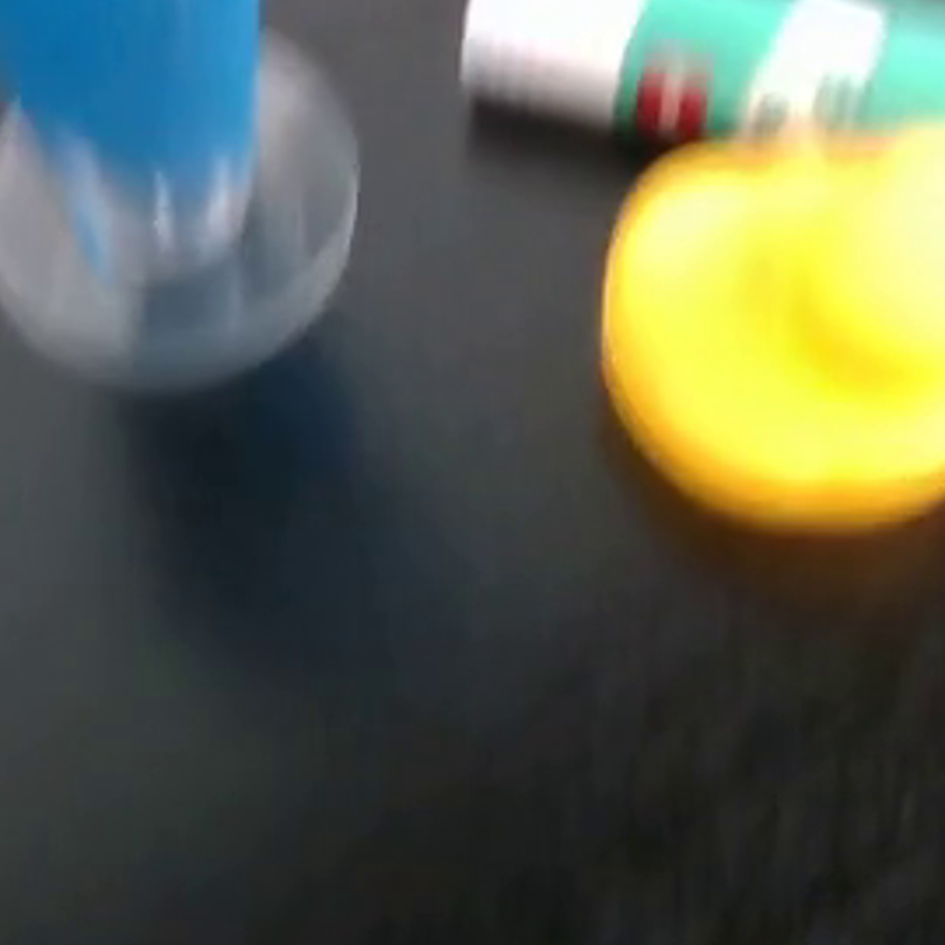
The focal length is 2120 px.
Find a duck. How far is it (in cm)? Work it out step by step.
Location: (838, 309)
Edges: (850, 134), (850, 530)
Apparent span = 530 − 134 = 396 px
True span ≈ 4.9 cm
Depth = focal length × true span / apparent span = 2120 × 4.9 / 396 = 26.2 cm
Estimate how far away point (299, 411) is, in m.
0.285
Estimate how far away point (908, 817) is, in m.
0.253
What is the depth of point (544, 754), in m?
0.262
